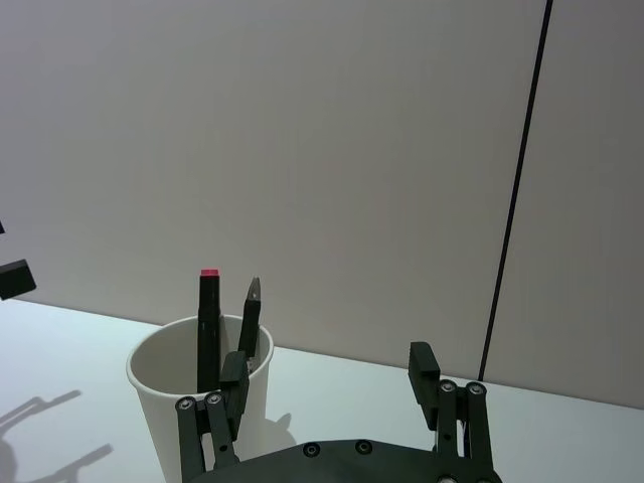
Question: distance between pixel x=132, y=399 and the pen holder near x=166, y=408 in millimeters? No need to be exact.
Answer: 193 millimeters

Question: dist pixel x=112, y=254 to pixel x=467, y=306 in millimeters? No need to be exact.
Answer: 413 millimeters

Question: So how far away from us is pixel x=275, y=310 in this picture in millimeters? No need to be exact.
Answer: 444 millimeters

